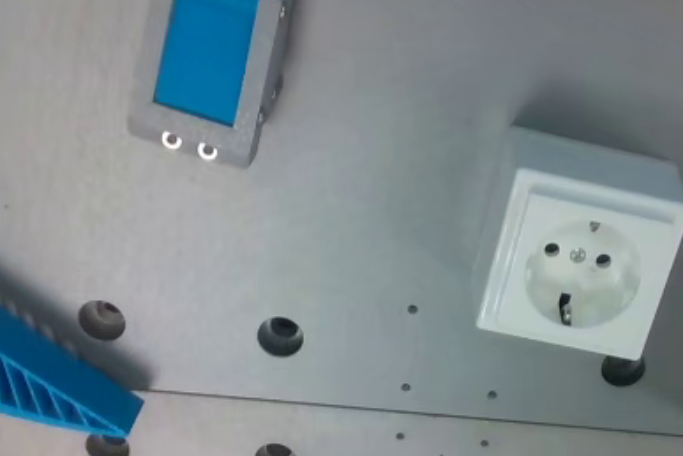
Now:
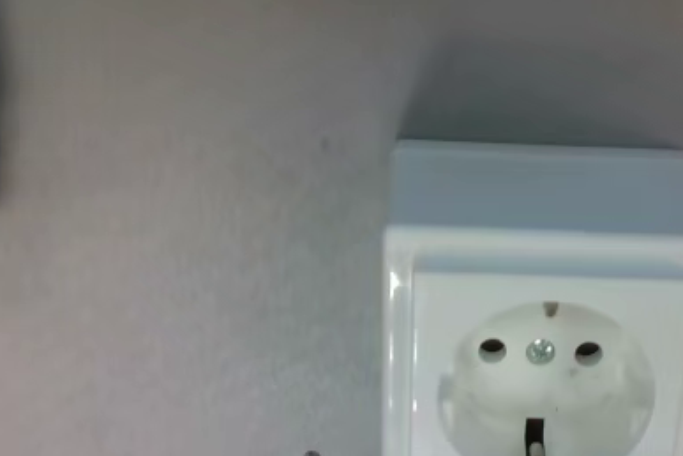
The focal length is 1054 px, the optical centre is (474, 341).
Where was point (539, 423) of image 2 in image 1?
[568, 296]
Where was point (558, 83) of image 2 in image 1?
[608, 111]
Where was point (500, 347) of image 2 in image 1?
[556, 249]
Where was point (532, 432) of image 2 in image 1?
[563, 300]
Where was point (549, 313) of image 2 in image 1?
[593, 229]
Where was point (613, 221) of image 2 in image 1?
[633, 187]
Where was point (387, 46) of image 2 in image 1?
[519, 72]
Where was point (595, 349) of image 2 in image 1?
[607, 259]
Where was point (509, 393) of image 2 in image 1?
[555, 276]
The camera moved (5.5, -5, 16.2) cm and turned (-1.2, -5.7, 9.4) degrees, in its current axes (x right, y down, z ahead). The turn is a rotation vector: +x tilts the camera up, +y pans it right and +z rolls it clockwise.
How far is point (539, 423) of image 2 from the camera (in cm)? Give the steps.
Same point in image 1: (568, 296)
Lens distortion: small
With the camera's turn undone = (568, 296) rotated by (1.2, 5.7, -9.4) degrees = (664, 250)
Disparity in y = 250 - 423 = -173 px
Pixels from centre = 250 - 341 = -91 px
Depth = (focal length * move down - pixels from centre * move ahead) / disparity = (1054 * (-5) - (-91) * 16.2) / (-173) = (-5270 - (-1474.2)) / (-173) = -3795.8 / (-173) = 21.9 cm
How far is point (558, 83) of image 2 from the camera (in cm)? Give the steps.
Same point in image 1: (608, 111)
Lens distortion: small
With the camera's turn undone = (608, 111) rotated by (1.2, 5.7, -9.4) degrees = (674, 56)
Disparity in x = 674 - 558 = 116 px
Pixels from centre = 674 - 474 = 200 px
Depth = (focal length * move right - pixels from centre * move ahead) / disparity = (1054 * 5.5 - 200 * 16.2) / 116 = (5797 - 3240) / 116 = 2557 / 116 = 22.0 cm
